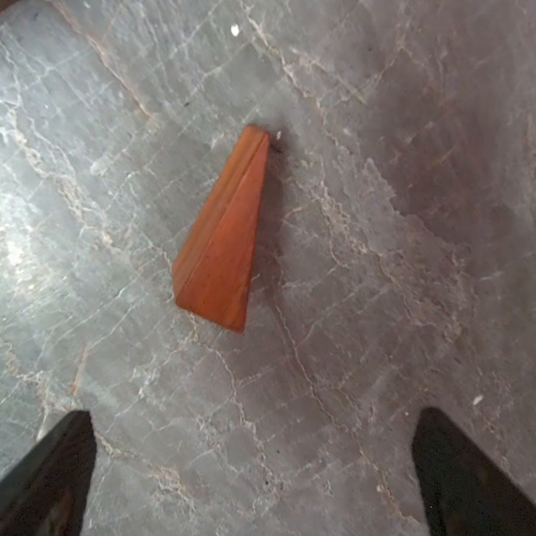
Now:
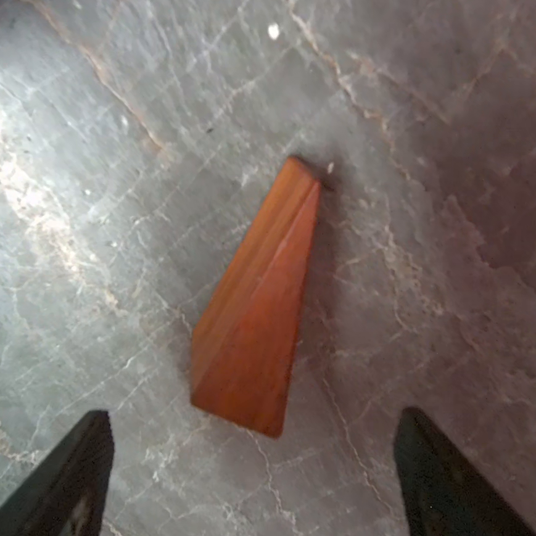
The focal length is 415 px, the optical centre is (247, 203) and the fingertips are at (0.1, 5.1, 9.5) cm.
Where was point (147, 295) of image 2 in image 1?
[136, 236]
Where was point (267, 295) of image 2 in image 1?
[232, 217]
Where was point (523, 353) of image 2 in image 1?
[429, 284]
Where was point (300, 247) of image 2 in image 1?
[256, 181]
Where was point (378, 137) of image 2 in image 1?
[314, 112]
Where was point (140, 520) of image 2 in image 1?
[127, 432]
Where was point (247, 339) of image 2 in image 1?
[217, 252]
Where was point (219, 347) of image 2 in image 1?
[196, 259]
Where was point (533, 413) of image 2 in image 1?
[439, 334]
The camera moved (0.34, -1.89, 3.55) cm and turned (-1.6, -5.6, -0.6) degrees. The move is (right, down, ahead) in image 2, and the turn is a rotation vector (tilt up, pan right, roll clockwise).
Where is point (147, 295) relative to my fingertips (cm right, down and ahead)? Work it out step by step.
Match in image 1: (136, 236)
Lens distortion: small
Corrected for the turn = (136, 236) rotated by (1.6, 5.6, 0.6) degrees = (178, 223)
Shift in y = 223 − 295 = -72 px
Pixels from centre = 223 − 203 = 20 px
Depth = (focal length × move down − pixels from centre × move ahead) / shift = (415 × (-1.89) − 20 × 3.55) / (-72) = (-784.35 − 71) / (-72) = -855.35 / (-72) = 11.9 cm
Right of the camera = (x − centre x) × depth / focal length = (147 − 247) × 11.9 / 415 = -2.9 cm
Down from the camera = (y − centre y) × depth / focal length = (295 − 203) × 11.9 / 415 = 2.6 cm
Offset = (right, down, depth) − fingertips = (-2.9, 2.6, 11.9) − (0.1, 5.1, 9.5) = (-3.0, -2.5, 2.4) cm
Between the fingers? no
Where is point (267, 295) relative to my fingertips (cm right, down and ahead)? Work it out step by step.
Match in image 1: (232, 217)
Lens distortion: small
Corrected for the turn = (232, 217) rotated by (1.6, 5.6, 0.6) degrees = (273, 205)
Shift in y = 205 − 295 = -90 px
Pixels from centre = 205 − 203 = 2 px
Depth = (focal length × move down − pixels from centre × move ahead) / shift = (415 × (-1.89) − 2 × 3.55) / (-90) = (-784.35 − 7.1) / (-90) = -791.45 / (-90) = 8.8 cm
Right of the camera ≈ 0.4 cm
Down from the camera ≈ 1.8 cm
Offset = (right, down, depth) − fingertips = (0.4, 1.8, 8.8) − (0.1, 5.1, 9.5) = (0.3, -3.3, -0.7) cm
Between the fingers? no
